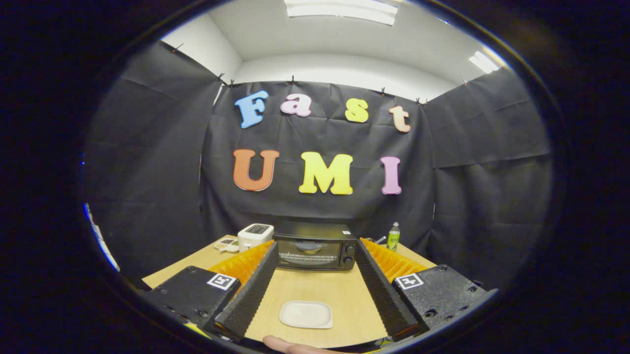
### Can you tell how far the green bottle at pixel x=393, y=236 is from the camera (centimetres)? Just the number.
71.1

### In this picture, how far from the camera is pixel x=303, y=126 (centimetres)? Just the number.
106.8

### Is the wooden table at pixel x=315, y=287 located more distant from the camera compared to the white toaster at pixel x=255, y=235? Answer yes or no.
No.

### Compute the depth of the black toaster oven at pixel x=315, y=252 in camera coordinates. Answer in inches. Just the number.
21.4

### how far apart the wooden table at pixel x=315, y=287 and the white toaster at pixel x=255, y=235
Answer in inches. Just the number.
12.6

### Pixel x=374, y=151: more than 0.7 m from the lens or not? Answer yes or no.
Yes.

